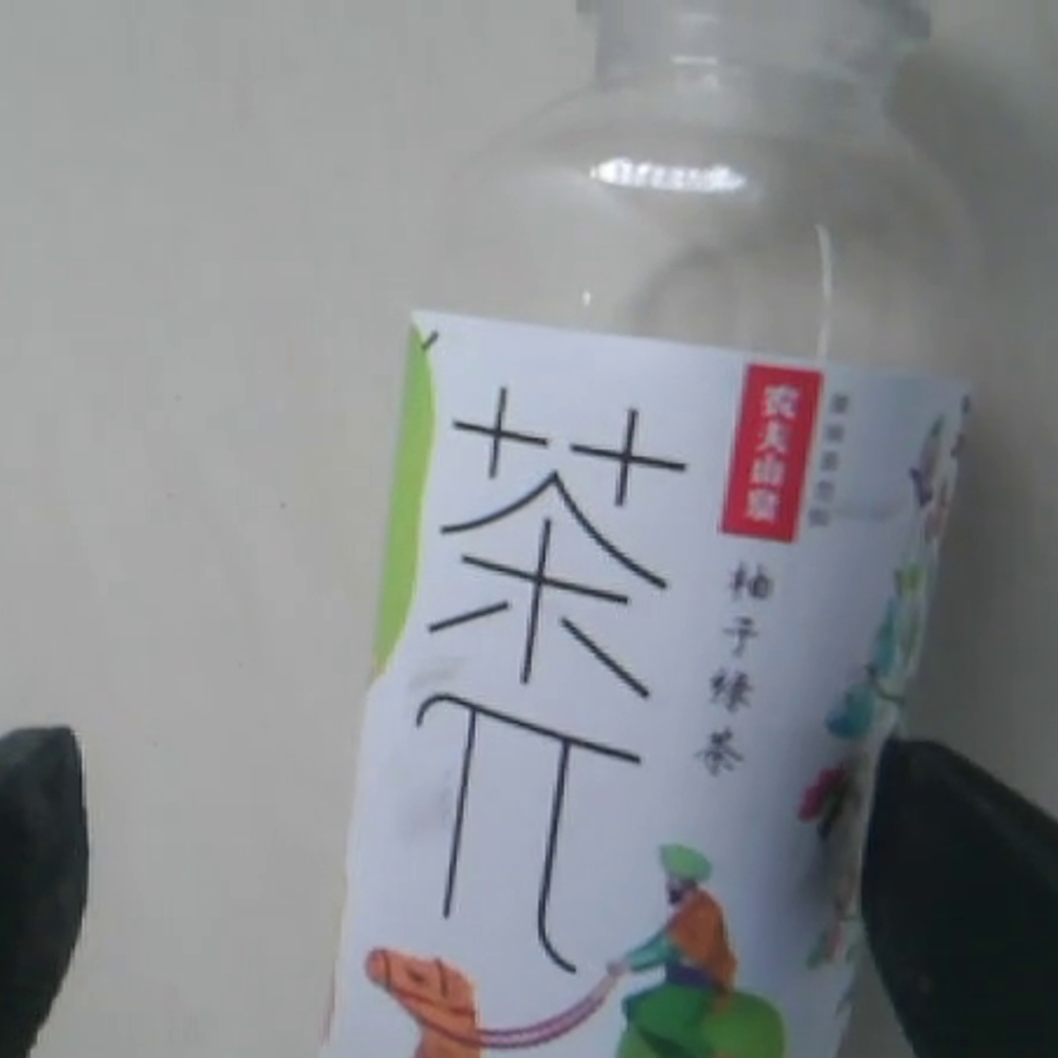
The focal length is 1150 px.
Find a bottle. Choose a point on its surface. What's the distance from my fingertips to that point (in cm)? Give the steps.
Where the fingertips would meet: at (494, 816), depth ≈ 12.0 cm
Bottle: at (686, 408), depth ≈ 11.1 cm
Forward = object depth - fingertip depth = 11.1 - 12.0 = -0.9 cm
Right of the fingertips ≈ 1.9 cm
Down from the fingertips ≈ -4.2 cm
Distance = sqrt(forward^2 + right^2 + down^2) = sqrt((-0.9)^2 + 1.9^2 + (-4.2)^2) = 4.7 cm
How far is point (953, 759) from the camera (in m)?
0.111
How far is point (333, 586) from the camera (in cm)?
21.3
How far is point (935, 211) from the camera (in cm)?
15.2
